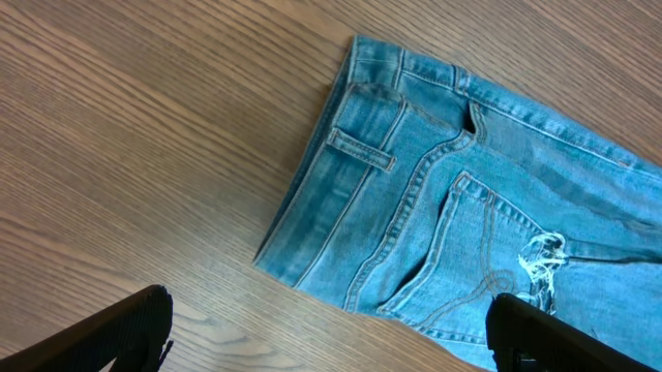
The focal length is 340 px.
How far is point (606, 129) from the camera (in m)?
0.28
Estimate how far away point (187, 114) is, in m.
0.28
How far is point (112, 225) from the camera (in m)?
0.30
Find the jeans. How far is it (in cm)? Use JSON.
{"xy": [434, 186], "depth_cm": 28.7}
